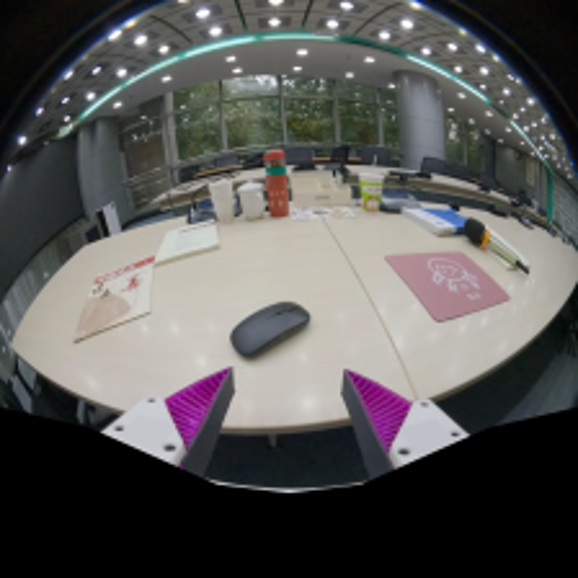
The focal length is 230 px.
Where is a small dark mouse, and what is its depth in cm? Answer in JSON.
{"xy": [269, 326], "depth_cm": 28.1}
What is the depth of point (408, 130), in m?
2.987
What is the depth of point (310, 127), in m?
4.365
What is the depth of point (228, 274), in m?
0.439
